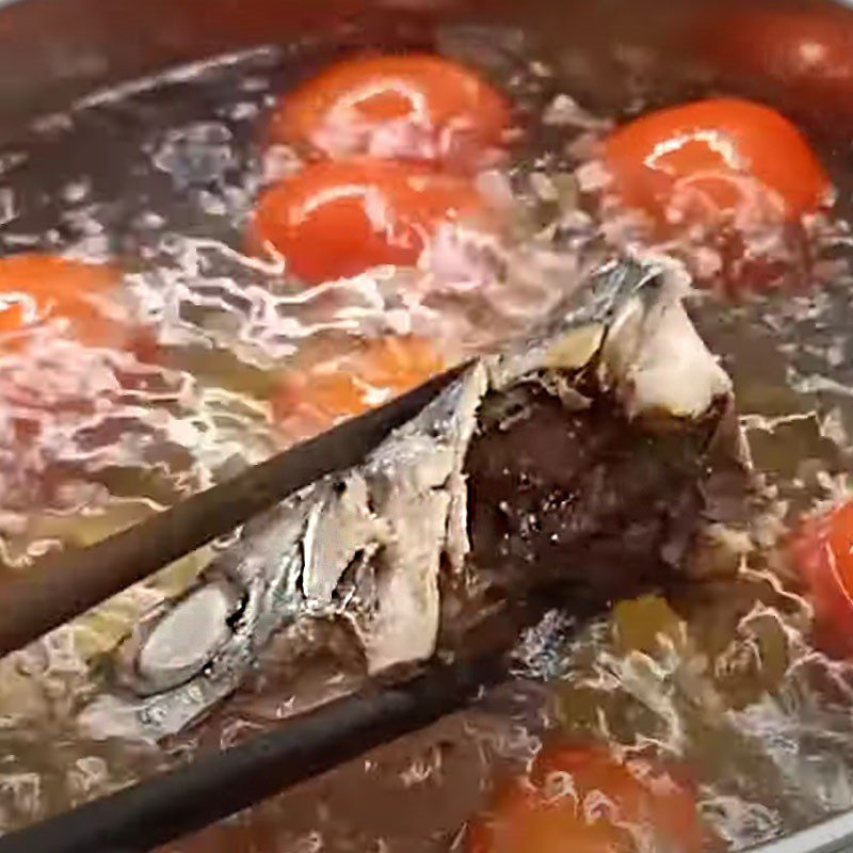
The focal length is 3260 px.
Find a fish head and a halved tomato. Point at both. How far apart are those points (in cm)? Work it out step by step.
Fish head: pixel (462, 507), depth ≈ 57.0 cm
Halved tomato: pixel (363, 215), depth ≈ 65.8 cm
Gap across the image ≈ 6.0 cm
Depth gap = 65.8 − 57.0 = 8.8 cm
Total distance = √(gap across the image² + depth gap²) = √(6.0² + 8.8²) = 10.7 cm
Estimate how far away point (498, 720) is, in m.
0.588
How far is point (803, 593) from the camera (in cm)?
60.9
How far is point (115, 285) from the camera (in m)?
0.662
